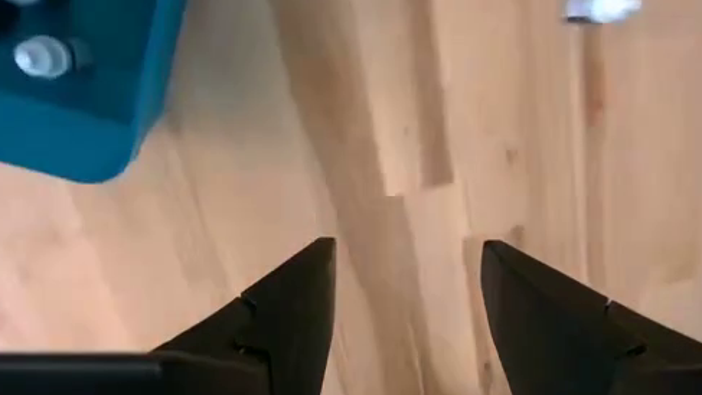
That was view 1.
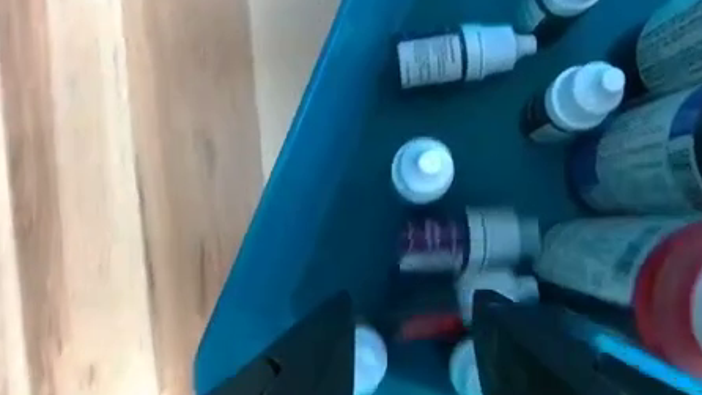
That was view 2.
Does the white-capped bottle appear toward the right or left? right
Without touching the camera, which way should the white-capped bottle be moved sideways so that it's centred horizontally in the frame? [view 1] right
